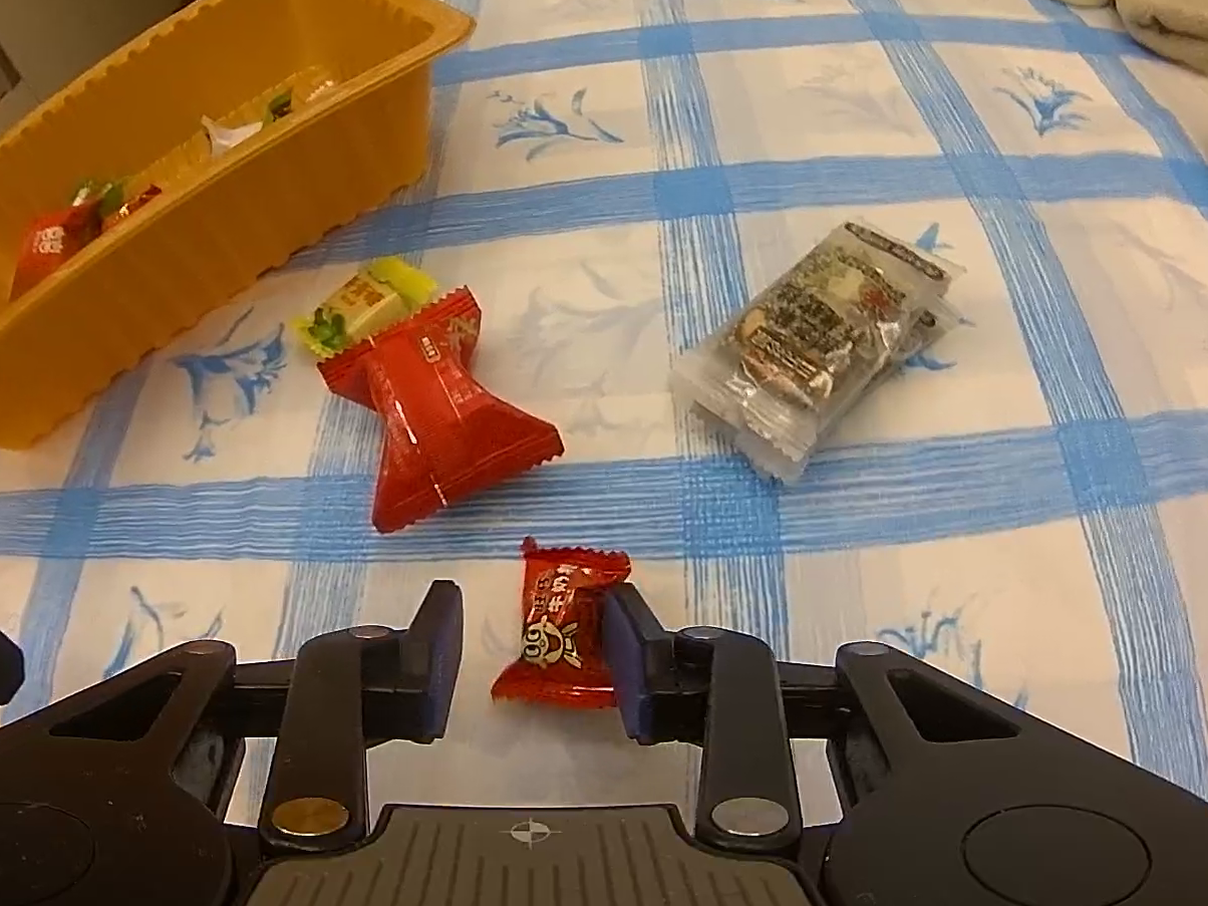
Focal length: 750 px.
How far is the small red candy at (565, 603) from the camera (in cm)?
16.8
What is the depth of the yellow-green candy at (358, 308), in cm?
25.4
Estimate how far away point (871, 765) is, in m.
0.067
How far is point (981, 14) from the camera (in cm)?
29.0
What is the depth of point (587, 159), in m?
0.276
